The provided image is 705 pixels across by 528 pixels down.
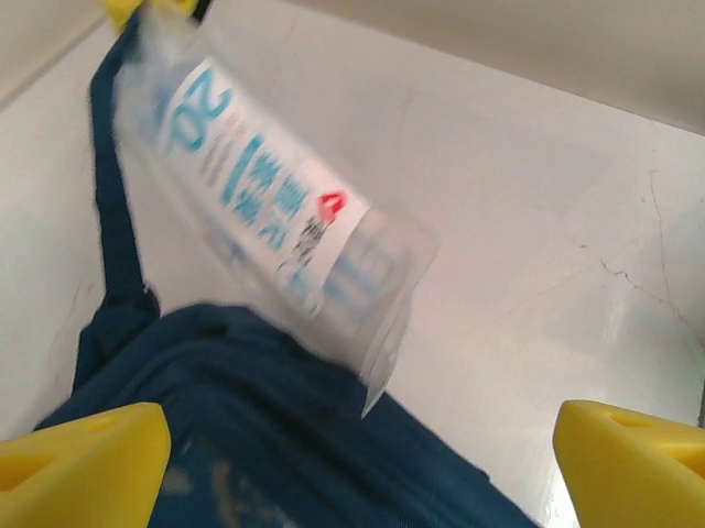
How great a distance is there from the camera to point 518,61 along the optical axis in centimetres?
50.4

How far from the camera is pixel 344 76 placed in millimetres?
473

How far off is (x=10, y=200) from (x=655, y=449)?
19.98 inches

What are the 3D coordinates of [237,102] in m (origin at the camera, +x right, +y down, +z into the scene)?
(-0.045, -0.061, 0.166)

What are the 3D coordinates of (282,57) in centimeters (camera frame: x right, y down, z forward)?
(-8.0, -23.1, 48.7)

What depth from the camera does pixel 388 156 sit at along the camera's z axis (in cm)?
42.3

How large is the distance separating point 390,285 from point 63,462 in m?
0.089

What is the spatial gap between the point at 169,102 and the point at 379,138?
0.276 metres

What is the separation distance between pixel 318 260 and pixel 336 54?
417 millimetres

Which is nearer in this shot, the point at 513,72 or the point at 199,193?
the point at 199,193

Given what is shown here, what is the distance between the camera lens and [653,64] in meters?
0.456

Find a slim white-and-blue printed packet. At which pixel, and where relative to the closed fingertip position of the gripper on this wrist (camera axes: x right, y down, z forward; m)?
(277, 220), offset (-0.028, -0.049, 0.058)

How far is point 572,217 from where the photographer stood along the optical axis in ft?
1.283

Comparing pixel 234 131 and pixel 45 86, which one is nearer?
pixel 234 131

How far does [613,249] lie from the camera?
0.376 metres

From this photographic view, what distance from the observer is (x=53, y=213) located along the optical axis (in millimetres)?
396

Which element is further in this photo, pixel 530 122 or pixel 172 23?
pixel 530 122

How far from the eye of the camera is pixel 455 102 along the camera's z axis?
0.454 metres
